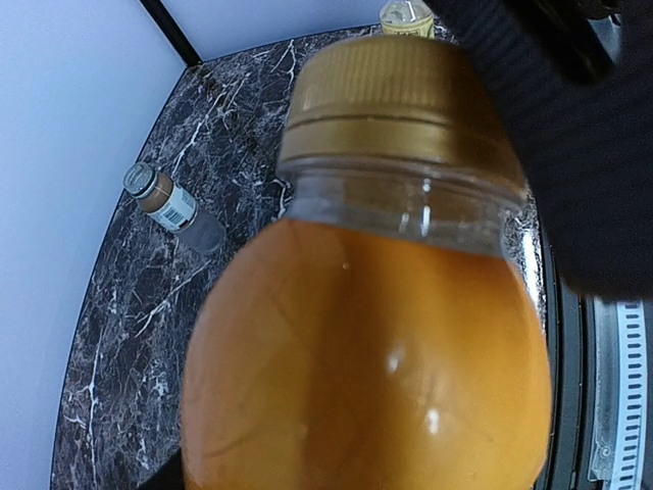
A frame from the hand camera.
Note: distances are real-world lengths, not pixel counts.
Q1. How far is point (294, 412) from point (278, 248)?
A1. 2.8 cm

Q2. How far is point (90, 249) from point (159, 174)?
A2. 35.3 cm

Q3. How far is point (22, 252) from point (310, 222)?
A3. 62.6 cm

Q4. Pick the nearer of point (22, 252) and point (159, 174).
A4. Point (159, 174)

